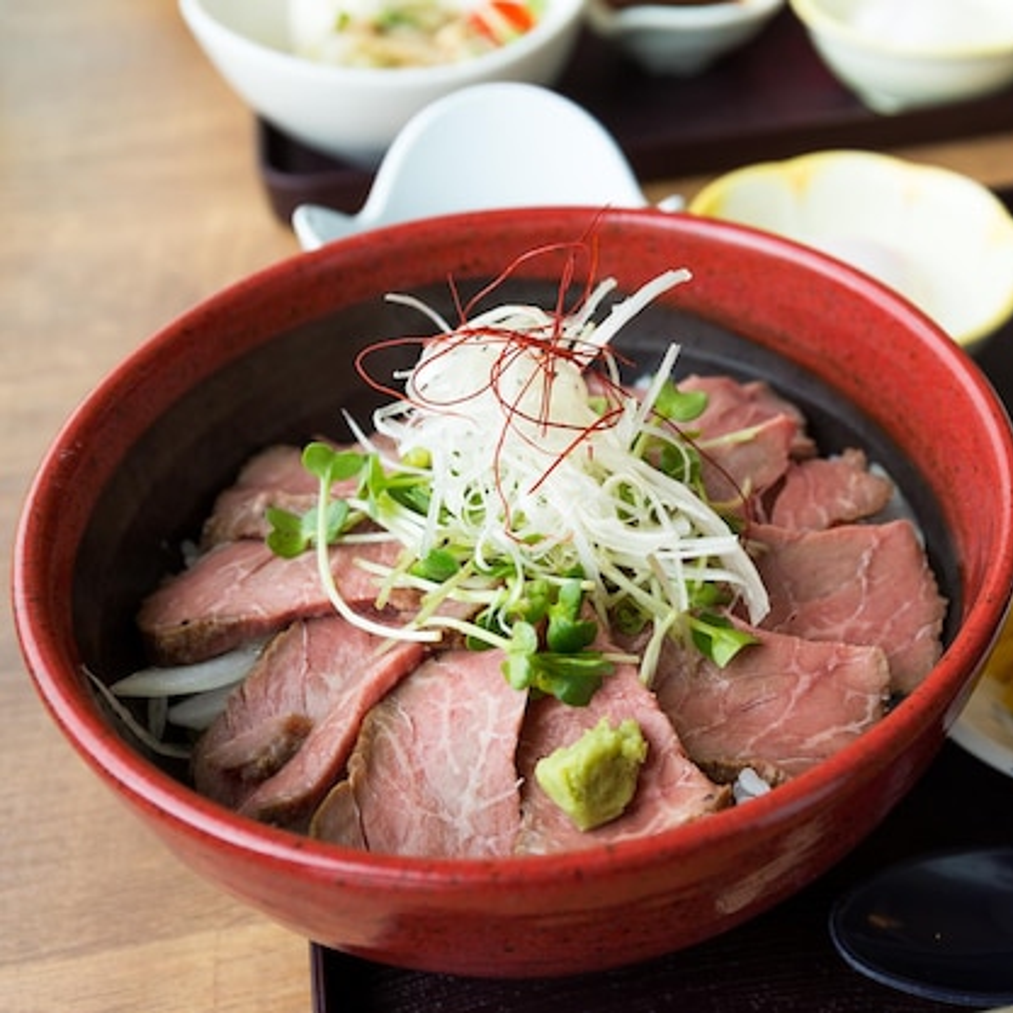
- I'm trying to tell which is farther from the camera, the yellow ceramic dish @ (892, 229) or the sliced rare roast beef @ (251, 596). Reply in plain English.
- Given the yellow ceramic dish @ (892, 229) and the sliced rare roast beef @ (251, 596), the farther one from the lens is the yellow ceramic dish.
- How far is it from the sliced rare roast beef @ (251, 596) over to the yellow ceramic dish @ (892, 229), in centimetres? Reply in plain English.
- The actual distance between the sliced rare roast beef @ (251, 596) and the yellow ceramic dish @ (892, 229) is close to 22.7 centimetres.
